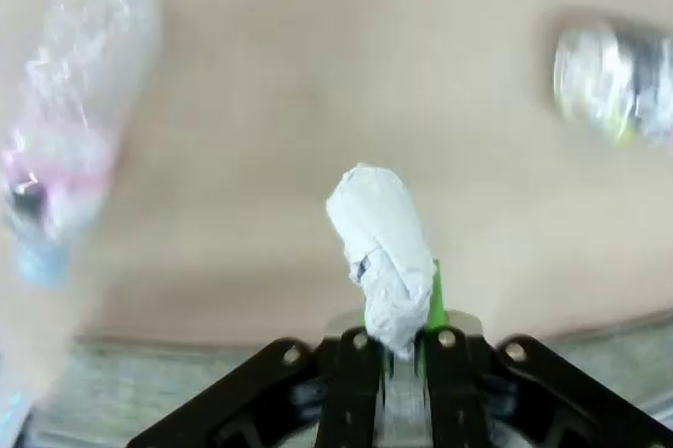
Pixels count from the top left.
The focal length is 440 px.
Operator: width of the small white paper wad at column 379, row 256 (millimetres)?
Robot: Roughly 23mm
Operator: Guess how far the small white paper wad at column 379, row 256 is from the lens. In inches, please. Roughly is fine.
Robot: Roughly 5in
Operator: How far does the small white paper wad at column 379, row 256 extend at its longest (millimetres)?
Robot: Roughly 51mm
